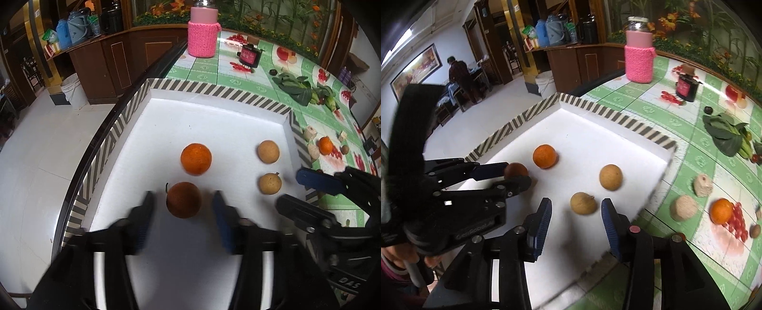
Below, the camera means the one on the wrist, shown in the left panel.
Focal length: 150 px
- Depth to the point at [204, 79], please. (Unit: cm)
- Around 25.6 centimeters
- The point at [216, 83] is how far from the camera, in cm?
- Around 25.0 centimeters
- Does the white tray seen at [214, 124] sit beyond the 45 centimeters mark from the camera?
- No
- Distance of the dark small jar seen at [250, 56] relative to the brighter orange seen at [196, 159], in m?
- Around 0.348 meters
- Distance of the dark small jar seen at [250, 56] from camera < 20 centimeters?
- No
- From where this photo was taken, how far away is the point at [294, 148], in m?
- Around 0.158 meters
